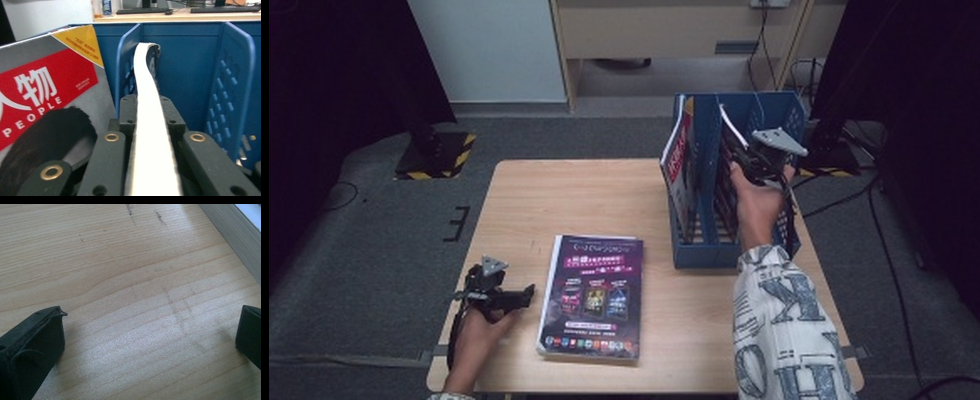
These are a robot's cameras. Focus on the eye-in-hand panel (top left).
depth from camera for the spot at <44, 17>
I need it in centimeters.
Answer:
136.4cm
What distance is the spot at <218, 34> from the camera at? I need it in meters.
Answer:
0.174m
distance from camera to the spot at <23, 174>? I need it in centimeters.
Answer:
13.6cm
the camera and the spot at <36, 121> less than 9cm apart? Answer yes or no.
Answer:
no
